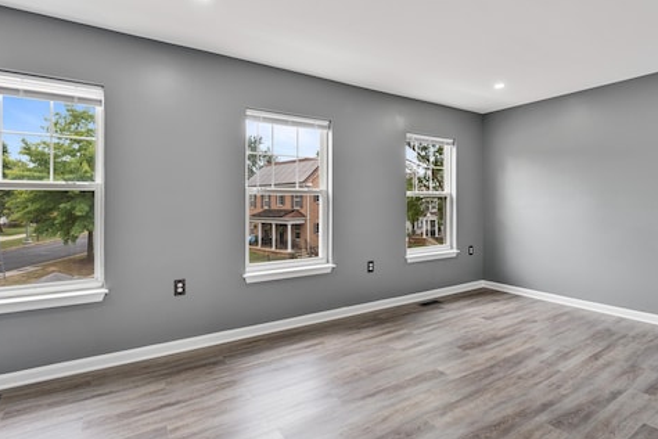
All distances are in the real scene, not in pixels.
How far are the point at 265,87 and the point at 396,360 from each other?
2657mm

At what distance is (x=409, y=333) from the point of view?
3500 millimetres

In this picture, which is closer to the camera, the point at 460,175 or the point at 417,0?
the point at 417,0

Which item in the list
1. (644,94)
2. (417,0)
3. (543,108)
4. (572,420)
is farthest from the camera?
(543,108)

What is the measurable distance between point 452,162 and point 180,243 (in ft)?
11.7

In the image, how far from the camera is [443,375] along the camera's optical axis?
2626mm

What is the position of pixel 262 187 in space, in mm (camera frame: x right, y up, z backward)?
(-617, 299, -3581)

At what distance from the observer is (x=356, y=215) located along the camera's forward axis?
4.13 meters

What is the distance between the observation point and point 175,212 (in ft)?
10.4

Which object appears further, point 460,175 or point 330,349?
point 460,175

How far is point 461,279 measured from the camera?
16.7 feet

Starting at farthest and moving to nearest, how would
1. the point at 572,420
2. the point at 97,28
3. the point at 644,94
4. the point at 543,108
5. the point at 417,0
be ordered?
the point at 543,108, the point at 644,94, the point at 97,28, the point at 417,0, the point at 572,420

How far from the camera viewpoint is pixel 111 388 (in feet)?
8.38

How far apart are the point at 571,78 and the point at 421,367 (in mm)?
3294

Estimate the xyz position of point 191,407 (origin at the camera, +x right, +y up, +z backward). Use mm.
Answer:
(-814, -1126, -2298)

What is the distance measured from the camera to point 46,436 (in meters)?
2.05

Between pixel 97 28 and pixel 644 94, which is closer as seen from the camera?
pixel 97 28

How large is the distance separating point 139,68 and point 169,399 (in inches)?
95.5

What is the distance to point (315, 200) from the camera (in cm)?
395

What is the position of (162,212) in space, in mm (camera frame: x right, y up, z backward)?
(-1327, 55, -3104)

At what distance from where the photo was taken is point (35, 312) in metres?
2.69

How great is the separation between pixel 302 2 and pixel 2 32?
6.51ft

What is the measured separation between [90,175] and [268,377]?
78.4 inches
